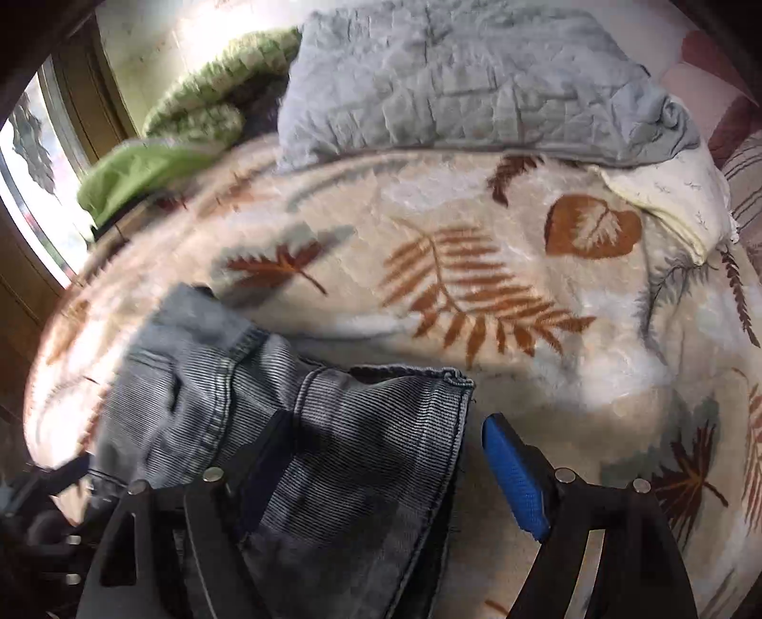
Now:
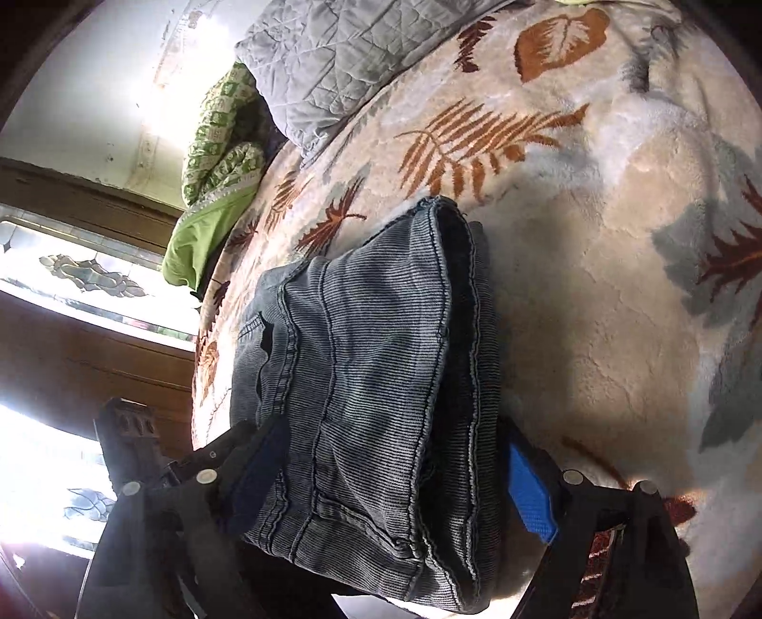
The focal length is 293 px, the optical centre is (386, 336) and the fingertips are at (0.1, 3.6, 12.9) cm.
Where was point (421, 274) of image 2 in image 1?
[427, 456]
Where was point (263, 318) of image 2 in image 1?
[176, 371]
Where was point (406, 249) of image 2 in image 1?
[414, 417]
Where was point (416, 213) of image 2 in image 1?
[439, 382]
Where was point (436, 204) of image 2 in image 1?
[469, 394]
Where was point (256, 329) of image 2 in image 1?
[160, 373]
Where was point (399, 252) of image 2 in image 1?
[406, 416]
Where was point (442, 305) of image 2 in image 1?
[435, 494]
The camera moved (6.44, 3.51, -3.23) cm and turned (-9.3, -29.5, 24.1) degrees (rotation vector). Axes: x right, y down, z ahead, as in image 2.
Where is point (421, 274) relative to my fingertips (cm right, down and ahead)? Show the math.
Match in image 1: (427, 456)
Lens distortion: small
Corrected for the turn = (427, 456) rotated by (9.3, 29.5, -24.1) degrees = (650, 360)
Shift in x = 650 − 421 = 229 px
Pixels from centre = 650 − 386 = 264 px
Depth = (focal length × move right − pixels from centre × move ahead) ÷ shift = (293 × 6.44 − 264 × (-3.23)) ÷ 229 = (1886.92 − (-852.72)) ÷ 229 = 2739.64 ÷ 229 = 12.0 cm
Right of the camera = (x − centre x) × depth ÷ focal length = (421 − 386) × 12.0 ÷ 293 = 1.4 cm
Down from the camera = (y − centre y) × depth ÷ focal length = (274 − 336) × 12.0 ÷ 293 = -2.5 cm
Offset = (right, down, depth) − fingertips = (1.4, -2.5, 12.0) − (0.1, 3.6, 12.9) = (1.3, -6.1, -0.9) cm
Between the fingers? no
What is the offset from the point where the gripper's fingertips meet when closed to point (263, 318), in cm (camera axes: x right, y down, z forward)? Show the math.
Match in image 1: (176, 371)
Lens distortion: too large to triangulate
Depth ≈ 19.7 cm
Right of the camera ≈ -8.8 cm
Down from the camera ≈ -1.3 cm
Offset = (right, down, depth) − fingertips = (-8.8, -1.3, 19.7) − (0.1, 3.6, 12.9) = (-8.9, -4.9, 6.8) cm
Between the fingers? no
